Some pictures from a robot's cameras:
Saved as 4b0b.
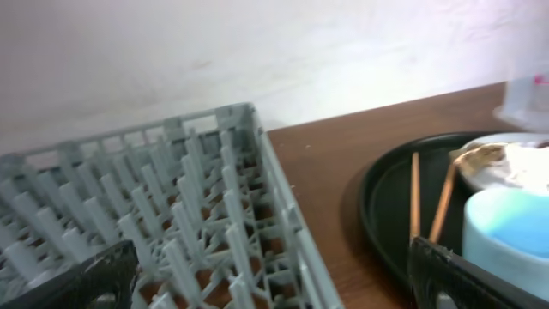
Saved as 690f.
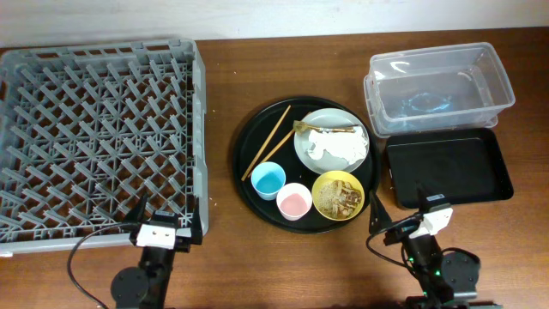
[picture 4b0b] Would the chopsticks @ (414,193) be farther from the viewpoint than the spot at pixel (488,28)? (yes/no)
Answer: no
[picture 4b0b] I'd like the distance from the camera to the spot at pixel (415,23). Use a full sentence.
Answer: The estimated depth of the spot at pixel (415,23) from the camera is 0.579 m.
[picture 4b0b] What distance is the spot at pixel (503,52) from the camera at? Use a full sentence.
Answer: From where the picture was taken, the spot at pixel (503,52) is about 0.641 m away.
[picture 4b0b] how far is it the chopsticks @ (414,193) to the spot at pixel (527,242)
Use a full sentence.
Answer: The actual distance between the chopsticks @ (414,193) and the spot at pixel (527,242) is close to 0.148 m.
